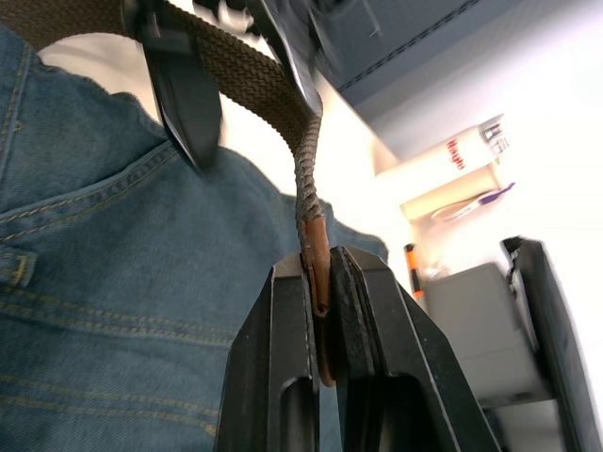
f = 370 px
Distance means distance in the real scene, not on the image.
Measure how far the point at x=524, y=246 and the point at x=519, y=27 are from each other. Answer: My estimate is 53.4 centimetres.
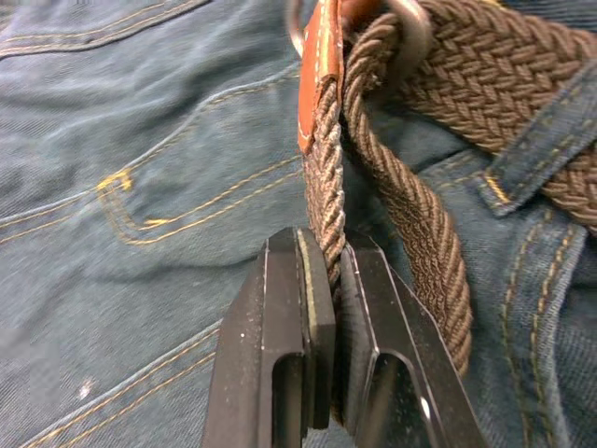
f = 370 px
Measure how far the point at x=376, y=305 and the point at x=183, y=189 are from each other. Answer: My estimate is 9.1 centimetres.
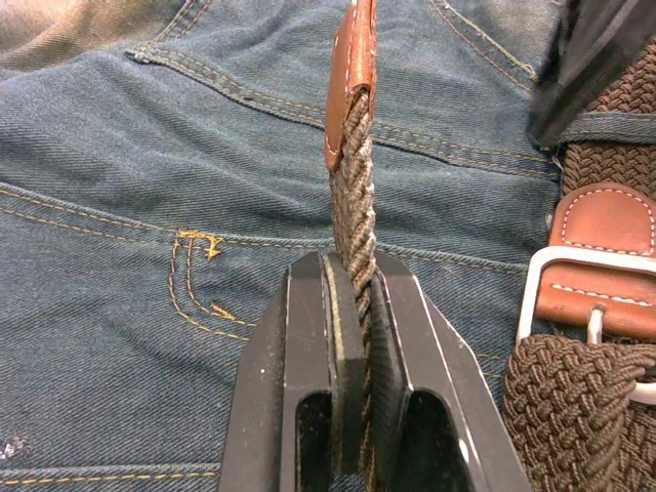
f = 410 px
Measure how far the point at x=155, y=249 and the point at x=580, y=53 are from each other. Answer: My estimate is 14.9 centimetres.
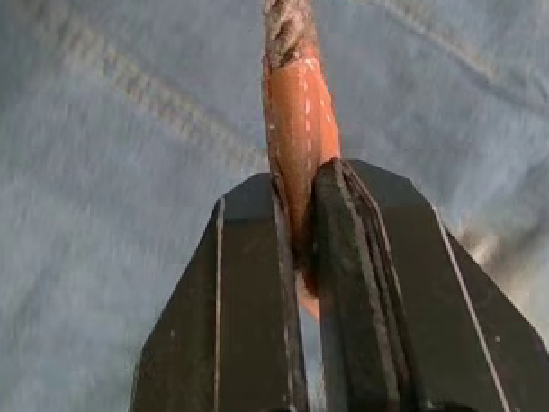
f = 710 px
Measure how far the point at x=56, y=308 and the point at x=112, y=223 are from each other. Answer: My estimate is 2.9 centimetres.
